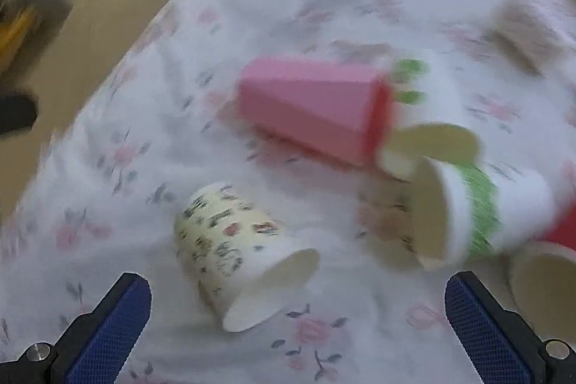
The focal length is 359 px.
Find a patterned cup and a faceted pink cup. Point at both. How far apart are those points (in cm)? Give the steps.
Patterned cup: at (237, 253), depth ≈ 17.9 cm
Faceted pink cup: at (319, 116), depth ≈ 22.4 cm
Offset across the image ≈ 8.8 cm
Depth offset = 22.4 - 17.9 = 4.5 cm
Straight-line distance = sqrt(offset across the image^2 + depth offset^2) = sqrt(8.8^2 + 4.5^2) = 9.9 cm
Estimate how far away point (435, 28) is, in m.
0.317
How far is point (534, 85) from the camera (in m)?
0.288
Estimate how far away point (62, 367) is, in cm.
6.2
